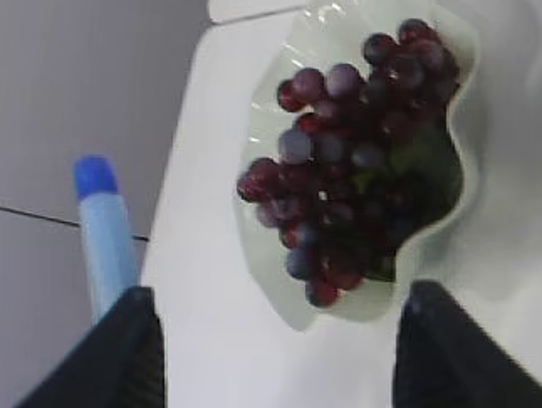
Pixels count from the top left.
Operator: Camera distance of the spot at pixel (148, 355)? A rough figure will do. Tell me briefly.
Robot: 11 centimetres from the camera.
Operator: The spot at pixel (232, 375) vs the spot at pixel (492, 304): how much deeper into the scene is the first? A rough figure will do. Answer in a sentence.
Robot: It's 21 centimetres farther away.
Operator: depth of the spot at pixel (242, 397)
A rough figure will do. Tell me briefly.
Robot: Somewhere near 62 centimetres.
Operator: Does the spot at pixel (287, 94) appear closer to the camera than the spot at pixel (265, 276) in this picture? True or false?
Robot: true
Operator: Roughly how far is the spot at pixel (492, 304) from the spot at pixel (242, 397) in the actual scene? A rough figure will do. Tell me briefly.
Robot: roughly 25 centimetres
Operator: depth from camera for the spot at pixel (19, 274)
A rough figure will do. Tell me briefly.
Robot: Roughly 111 centimetres from the viewpoint.
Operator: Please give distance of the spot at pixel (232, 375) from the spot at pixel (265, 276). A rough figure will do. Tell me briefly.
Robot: Estimated: 15 centimetres.
